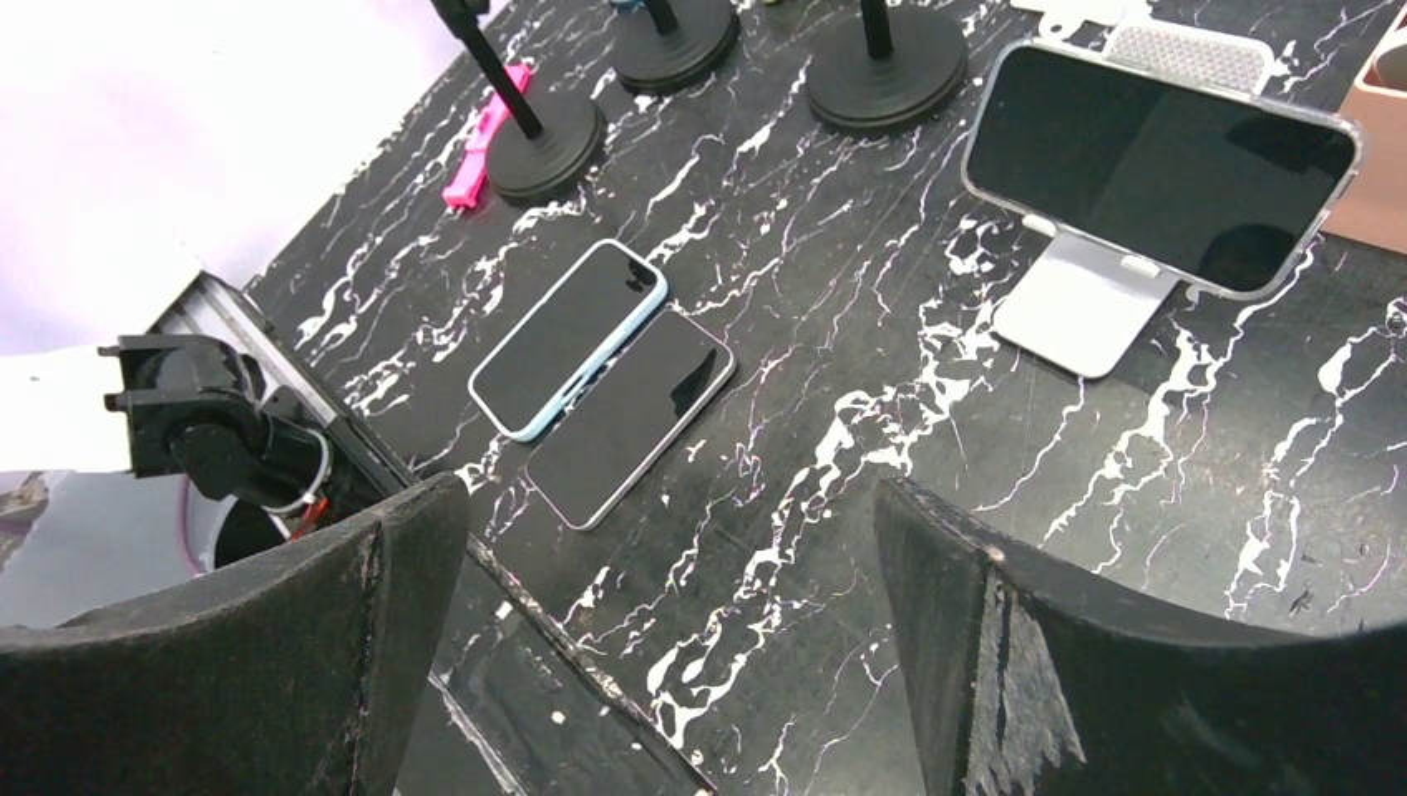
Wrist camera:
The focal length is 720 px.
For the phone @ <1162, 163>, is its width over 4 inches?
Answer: no
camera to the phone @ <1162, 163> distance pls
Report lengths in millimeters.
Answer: 309 millimeters
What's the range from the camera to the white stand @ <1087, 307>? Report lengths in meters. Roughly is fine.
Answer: 0.38 meters
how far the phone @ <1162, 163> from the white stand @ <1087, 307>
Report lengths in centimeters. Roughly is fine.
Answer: 9 centimeters
